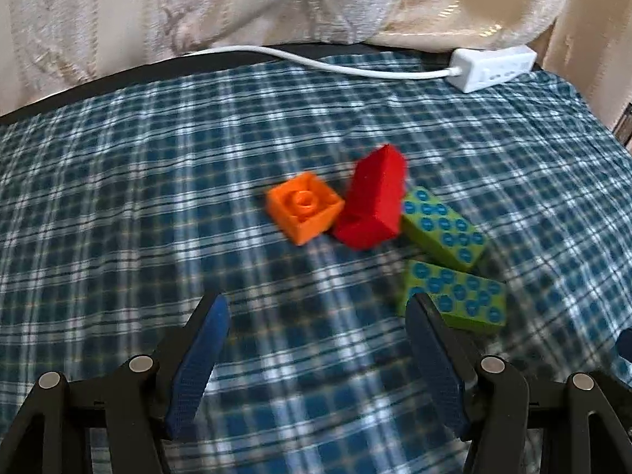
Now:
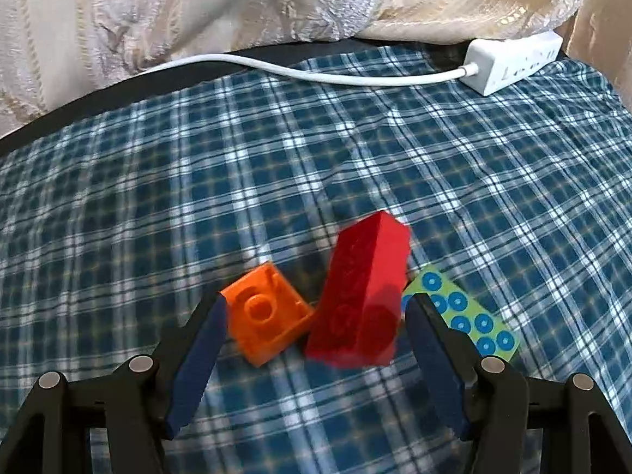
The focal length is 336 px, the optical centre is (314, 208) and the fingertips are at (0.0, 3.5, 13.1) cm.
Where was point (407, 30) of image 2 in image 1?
[406, 39]
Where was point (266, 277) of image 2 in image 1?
[308, 180]
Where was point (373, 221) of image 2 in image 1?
[382, 151]
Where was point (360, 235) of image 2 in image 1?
[373, 158]
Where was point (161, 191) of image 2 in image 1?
[215, 136]
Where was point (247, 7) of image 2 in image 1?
[283, 11]
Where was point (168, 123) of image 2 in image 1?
[216, 92]
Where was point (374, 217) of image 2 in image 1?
[383, 148]
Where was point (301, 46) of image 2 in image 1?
[321, 46]
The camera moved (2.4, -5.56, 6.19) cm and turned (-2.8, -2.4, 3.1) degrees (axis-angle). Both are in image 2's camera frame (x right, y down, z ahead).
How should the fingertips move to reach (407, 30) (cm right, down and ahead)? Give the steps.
Same point in image 1: (406, 39)
Lens distortion: too large to triangulate
Estimated depth ≈ 26.8 cm
Right of the camera ≈ 8.5 cm
Down from the camera ≈ -16.3 cm
Offset = (right, down, depth) − fingertips = (8.5, -16.3, 26.8) − (0.0, 3.5, 13.1) = (8.5, -19.8, 13.7) cm
Between the fingers? no
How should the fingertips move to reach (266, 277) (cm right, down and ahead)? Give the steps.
Same point in image 1: (308, 180)
Lens distortion: small
With the camera's turn undone = (308, 180) rotated by (2.8, 2.4, -3.1) degrees = (320, 163)
Shift in y = 163 − 277 = -114 px
Pixels from centre = 163 − 208 = -45 px
Depth = (focal length × move down − pixels from centre × move ahead) ÷ shift = (336 × (-5.56) − (-45) × 6.19) ÷ (-114) = (-1868.16 − (-278.55)) ÷ (-114) = -1589.61 ÷ (-114) = 13.9 cm
Right of the camera = (x − centre x) × depth ÷ focal length = (266 − 314) × 13.9 ÷ 336 = -2.0 cm
Down from the camera = (y − centre y) × depth ÷ focal length = (277 − 208) × 13.9 ÷ 336 = 2.9 cm
Offset = (right, down, depth) − fingertips = (-2.0, 2.9, 13.9) − (0.0, 3.5, 13.1) = (-2.0, -0.6, 0.8) cm
Between the fingers? maybe
